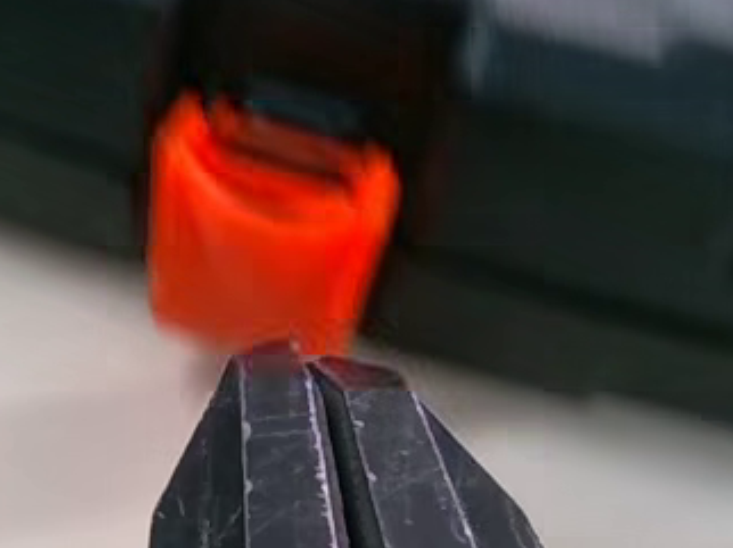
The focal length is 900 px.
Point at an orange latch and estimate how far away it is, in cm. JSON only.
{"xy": [269, 212], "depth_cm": 11.1}
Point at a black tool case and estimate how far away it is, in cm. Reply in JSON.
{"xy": [659, 48], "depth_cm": 10.6}
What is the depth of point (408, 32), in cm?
11.0
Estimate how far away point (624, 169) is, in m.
0.110
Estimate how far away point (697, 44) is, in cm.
10.7
